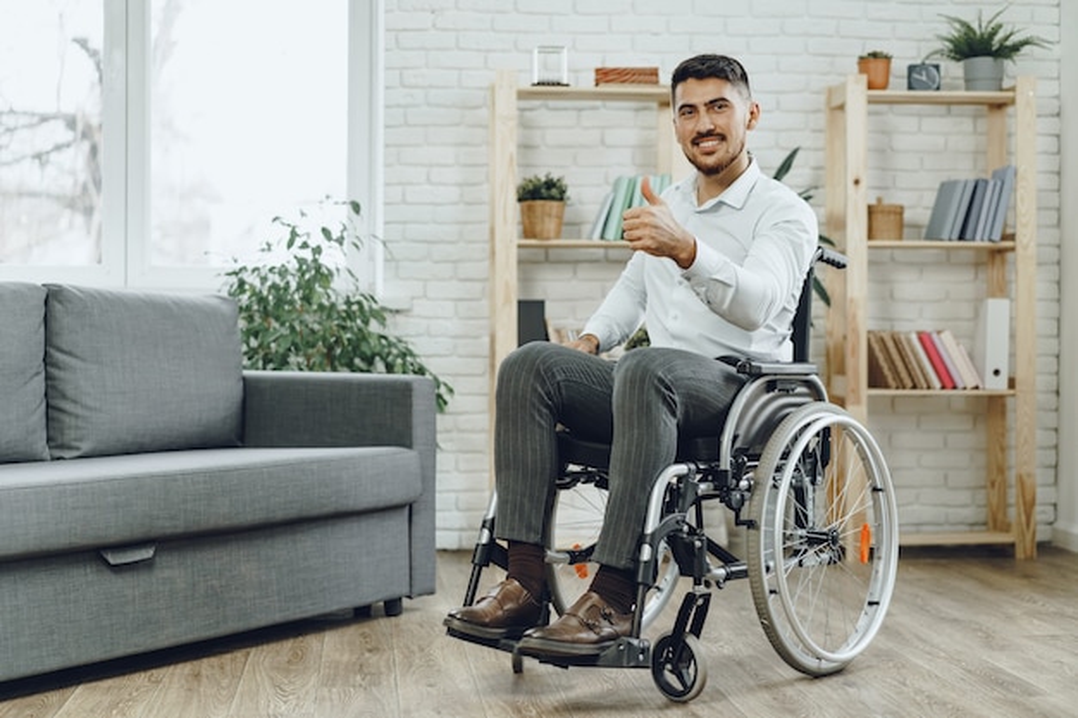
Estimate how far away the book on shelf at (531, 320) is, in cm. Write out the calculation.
Edges: (524, 299), (524, 345)
Actual size ≈ 14.8 cm
Apparent size = 345 - 299 = 46 px
Focal length ≈ 1300 px
Distance from the camera = focal length · actual size / apparent size = 1300 · 14.8 / 46 = 418.3 cm
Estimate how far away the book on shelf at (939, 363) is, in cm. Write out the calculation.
Edges: (921, 331), (951, 389)
Actual size ≈ 21.6 cm
Apparent size = √((951 - 921)² + (389 - 331)²) = 65 px
Distance from the camera = focal length · actual size / apparent size = 1300 · 21.6 / 65 = 432.0 cm
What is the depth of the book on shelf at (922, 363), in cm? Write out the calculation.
Edges: (906, 331), (934, 390)
Actual size ≈ 21.3 cm
Apparent size = √((934 - 906)² + (390 - 331)²) = 65 px
Distance from the camera = focal length · actual size / apparent size = 1300 · 21.3 / 65 = 426.0 cm
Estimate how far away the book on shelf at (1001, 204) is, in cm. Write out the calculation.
Edges: (1004, 166), (998, 240)
Actual size ≈ 24.6 cm
Apparent size = √((1004 - 998)² + (240 - 166)²) = 74 px
Distance from the camera = focal length · actual size / apparent size = 1300 · 24.6 / 74 = 432.2 cm
